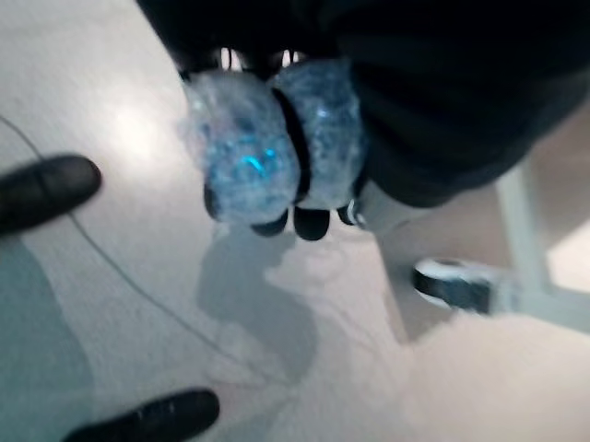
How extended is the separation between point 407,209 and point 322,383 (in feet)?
1.498

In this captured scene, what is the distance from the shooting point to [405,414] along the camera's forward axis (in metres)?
0.541

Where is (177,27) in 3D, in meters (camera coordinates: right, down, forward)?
(-0.035, -0.058, 0.081)

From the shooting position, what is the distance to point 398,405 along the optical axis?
1.753ft

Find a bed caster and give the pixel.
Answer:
(452, 281)

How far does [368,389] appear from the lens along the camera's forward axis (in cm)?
51.0

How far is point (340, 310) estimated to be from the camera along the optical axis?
48.3 centimetres

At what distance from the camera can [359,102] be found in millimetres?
78

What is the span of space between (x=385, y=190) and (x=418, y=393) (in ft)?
1.915

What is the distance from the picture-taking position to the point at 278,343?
0.452 meters

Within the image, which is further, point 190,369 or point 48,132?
point 190,369

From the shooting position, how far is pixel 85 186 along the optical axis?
34.9 centimetres

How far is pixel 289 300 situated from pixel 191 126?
0.395 m

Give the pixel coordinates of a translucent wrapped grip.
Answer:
(268, 148)

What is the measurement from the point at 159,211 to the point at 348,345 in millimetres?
364

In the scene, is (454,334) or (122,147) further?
(454,334)

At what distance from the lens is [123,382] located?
1.261 ft

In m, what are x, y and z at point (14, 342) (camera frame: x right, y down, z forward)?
(-0.345, 0.128, 0.344)
